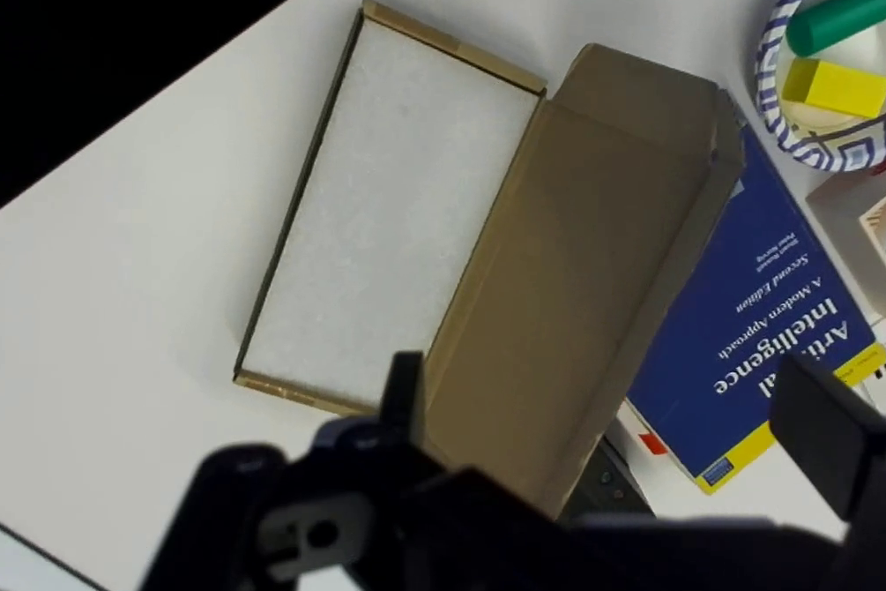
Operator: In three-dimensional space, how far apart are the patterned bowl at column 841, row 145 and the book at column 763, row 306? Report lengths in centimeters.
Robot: 13.4 cm.
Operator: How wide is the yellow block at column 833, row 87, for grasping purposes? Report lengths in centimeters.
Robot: 3.1 cm.
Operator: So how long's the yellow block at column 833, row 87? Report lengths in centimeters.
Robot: 7.3 cm.
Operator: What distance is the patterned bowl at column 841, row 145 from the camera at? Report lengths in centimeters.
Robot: 48.8 cm.
